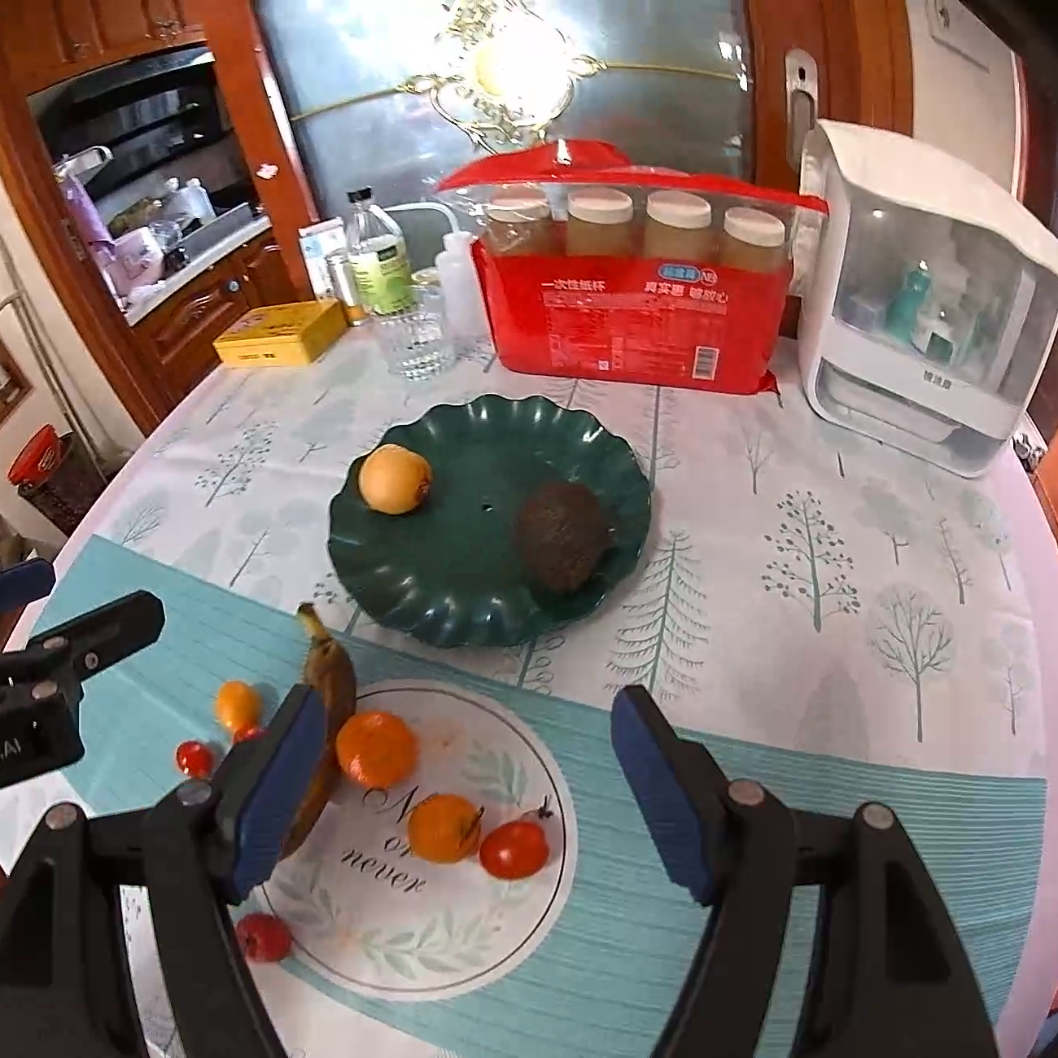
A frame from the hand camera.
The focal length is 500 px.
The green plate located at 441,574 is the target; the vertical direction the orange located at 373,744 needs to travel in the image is up.
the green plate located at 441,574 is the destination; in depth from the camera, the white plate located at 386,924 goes farther
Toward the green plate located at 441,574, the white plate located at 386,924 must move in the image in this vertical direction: up.
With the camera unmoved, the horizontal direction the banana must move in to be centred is right.
